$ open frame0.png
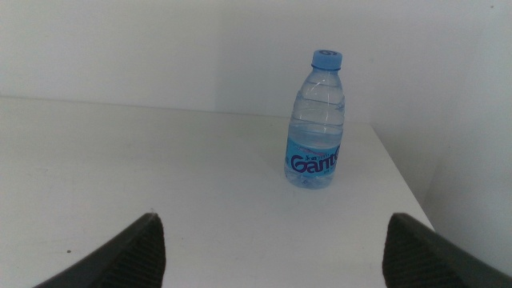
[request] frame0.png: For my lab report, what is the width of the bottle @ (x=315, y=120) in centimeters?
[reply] Around 6.1 centimeters
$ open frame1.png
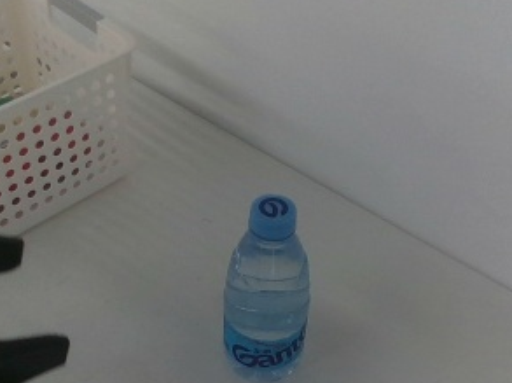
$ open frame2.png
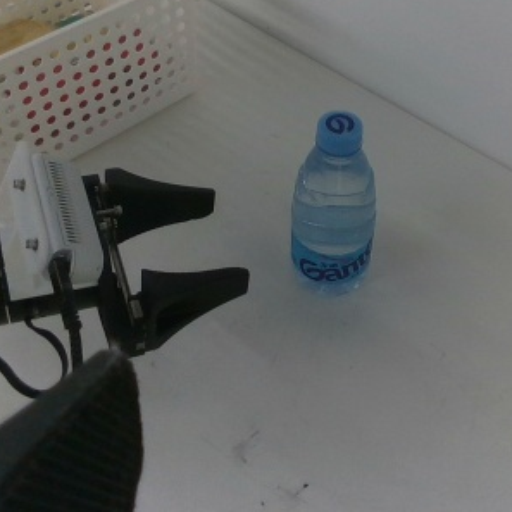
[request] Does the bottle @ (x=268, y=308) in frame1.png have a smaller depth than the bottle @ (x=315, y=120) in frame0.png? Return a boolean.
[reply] False
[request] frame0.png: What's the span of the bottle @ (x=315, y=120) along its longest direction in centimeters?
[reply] Around 16.3 centimeters
